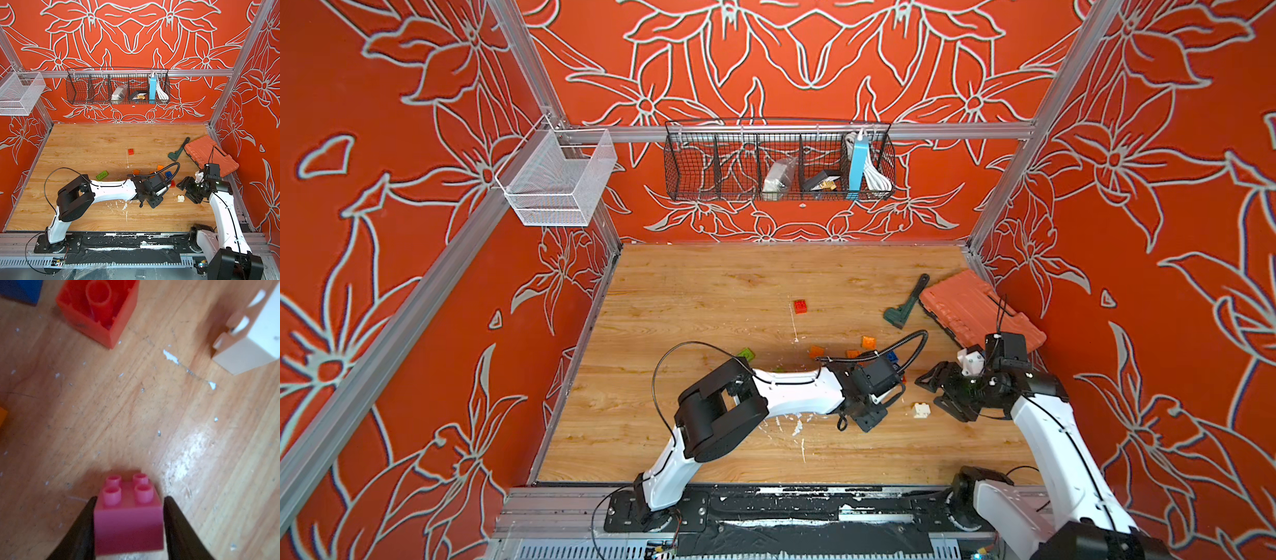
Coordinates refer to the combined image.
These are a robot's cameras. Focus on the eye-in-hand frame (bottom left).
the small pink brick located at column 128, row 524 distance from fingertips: 2.3 centimetres
